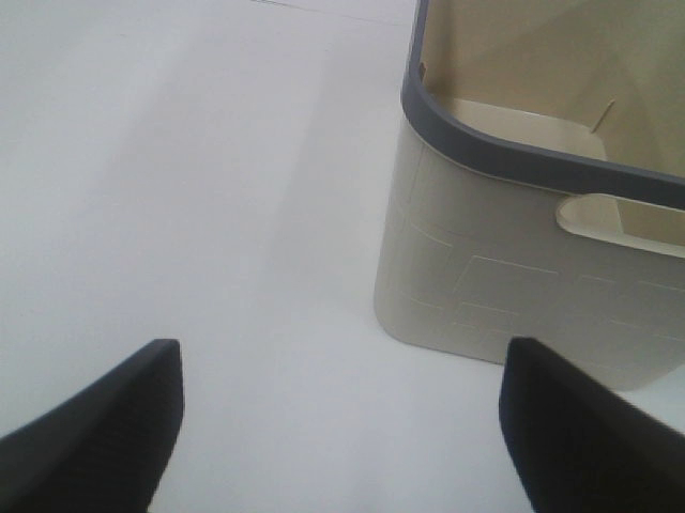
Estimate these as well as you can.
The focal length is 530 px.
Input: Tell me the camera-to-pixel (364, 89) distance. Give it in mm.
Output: 588 mm or so.
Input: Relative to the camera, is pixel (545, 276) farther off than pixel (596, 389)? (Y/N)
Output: Y
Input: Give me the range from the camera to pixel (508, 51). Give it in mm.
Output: About 549 mm from the camera.
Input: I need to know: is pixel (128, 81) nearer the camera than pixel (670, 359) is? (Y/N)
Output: N
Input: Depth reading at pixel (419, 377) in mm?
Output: Roughly 384 mm from the viewpoint.
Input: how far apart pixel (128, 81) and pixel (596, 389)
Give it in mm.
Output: About 558 mm apart.
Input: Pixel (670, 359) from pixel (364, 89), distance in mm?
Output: About 391 mm apart.
